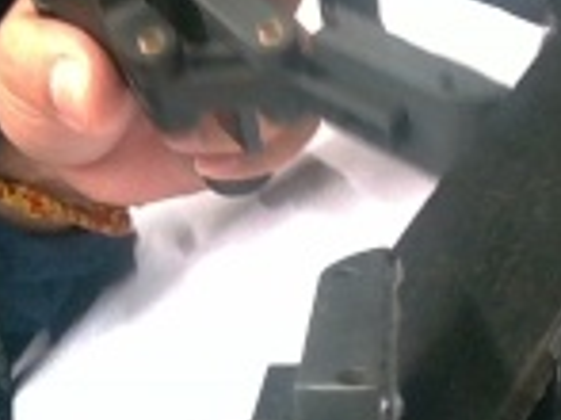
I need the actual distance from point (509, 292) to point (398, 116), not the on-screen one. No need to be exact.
about 3 inches
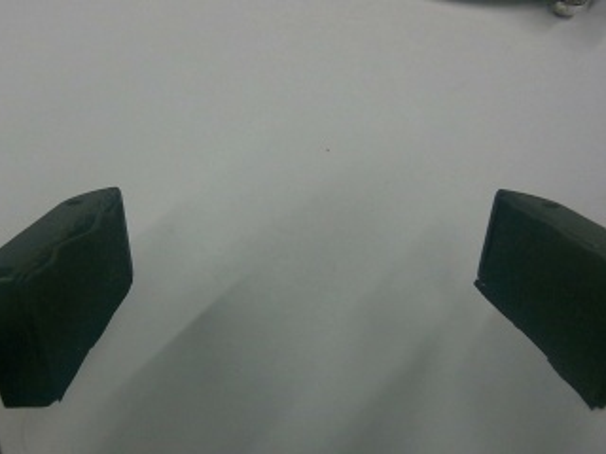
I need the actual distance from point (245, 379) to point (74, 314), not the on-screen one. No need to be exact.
about 2 inches
